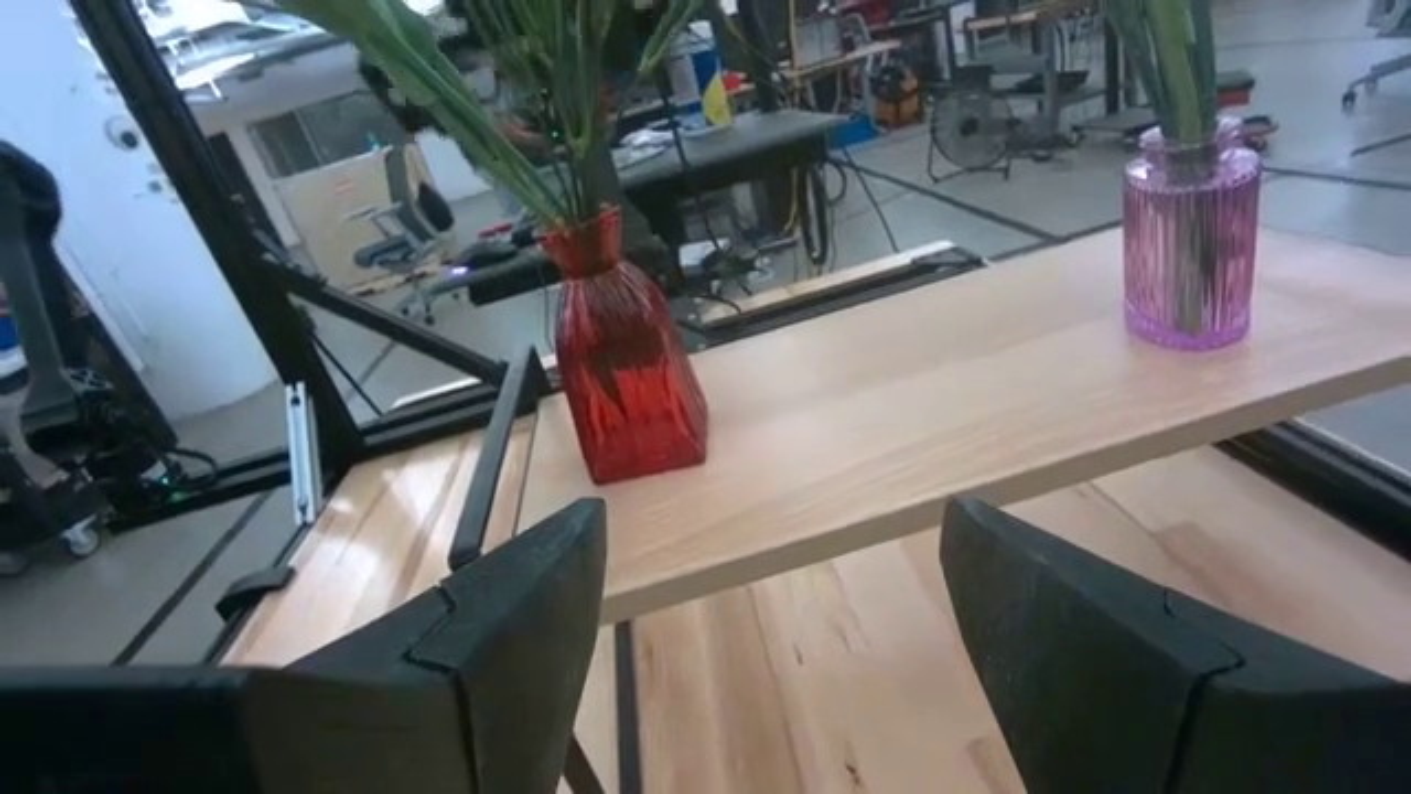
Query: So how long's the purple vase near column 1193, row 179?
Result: 79 mm
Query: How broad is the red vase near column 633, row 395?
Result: 50 mm
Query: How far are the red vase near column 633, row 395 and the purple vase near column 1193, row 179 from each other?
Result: 232 mm
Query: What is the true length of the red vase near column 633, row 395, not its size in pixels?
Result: 107 mm
